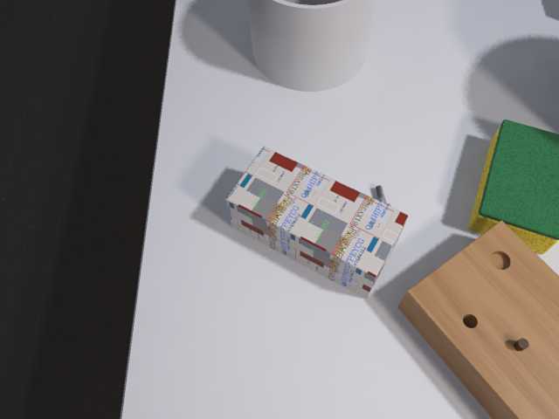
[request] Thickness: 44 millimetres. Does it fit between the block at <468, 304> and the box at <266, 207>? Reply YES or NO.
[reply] NO.
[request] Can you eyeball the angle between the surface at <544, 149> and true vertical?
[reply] 90°.
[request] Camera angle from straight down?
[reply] 27°.
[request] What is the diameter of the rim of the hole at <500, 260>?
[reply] 16 millimetres.
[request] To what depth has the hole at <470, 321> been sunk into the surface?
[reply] 15 millimetres.
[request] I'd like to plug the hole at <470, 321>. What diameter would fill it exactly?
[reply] 11 millimetres.
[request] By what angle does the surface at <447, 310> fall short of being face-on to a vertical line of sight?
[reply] 0°.
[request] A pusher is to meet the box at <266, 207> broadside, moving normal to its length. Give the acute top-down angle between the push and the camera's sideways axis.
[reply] 56°.
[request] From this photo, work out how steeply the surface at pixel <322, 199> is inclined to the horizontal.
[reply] 0°.
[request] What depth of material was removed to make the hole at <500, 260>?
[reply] 6 millimetres.
